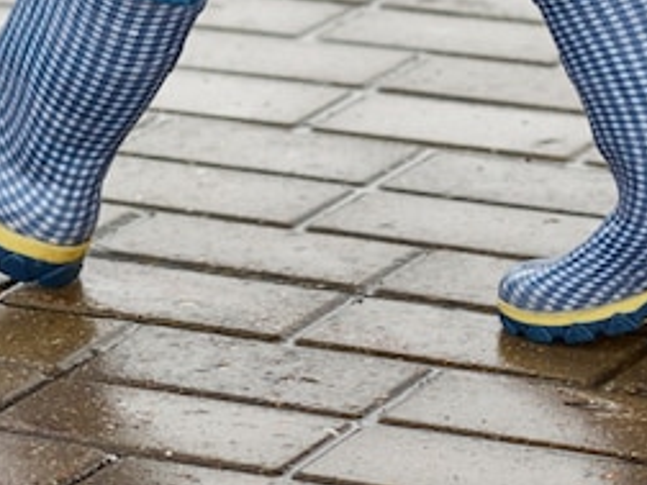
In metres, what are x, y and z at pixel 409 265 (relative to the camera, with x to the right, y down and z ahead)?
(0.10, 0.03, 6.04)

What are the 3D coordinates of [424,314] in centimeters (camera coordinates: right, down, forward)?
(11, 8, 581)

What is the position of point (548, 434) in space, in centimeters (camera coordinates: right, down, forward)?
(23, 19, 529)

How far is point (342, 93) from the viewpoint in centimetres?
697

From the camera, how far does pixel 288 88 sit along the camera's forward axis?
23.0 feet

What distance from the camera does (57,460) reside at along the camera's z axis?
5.19m

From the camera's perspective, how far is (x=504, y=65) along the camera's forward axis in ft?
23.4

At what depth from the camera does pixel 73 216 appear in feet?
19.0

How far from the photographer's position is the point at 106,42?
221 inches

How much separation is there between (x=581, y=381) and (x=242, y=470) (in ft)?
1.66

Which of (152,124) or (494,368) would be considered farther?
(152,124)

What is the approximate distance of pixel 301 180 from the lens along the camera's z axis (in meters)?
6.48

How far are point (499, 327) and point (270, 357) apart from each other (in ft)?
0.92

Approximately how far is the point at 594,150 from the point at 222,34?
0.94m

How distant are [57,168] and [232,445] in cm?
65

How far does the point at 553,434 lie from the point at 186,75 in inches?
75.1

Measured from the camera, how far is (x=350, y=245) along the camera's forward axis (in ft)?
20.2

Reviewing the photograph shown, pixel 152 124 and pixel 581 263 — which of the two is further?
pixel 152 124

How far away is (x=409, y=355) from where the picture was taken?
222 inches

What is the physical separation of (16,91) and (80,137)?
0.35 feet

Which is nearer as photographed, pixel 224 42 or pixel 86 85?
pixel 86 85
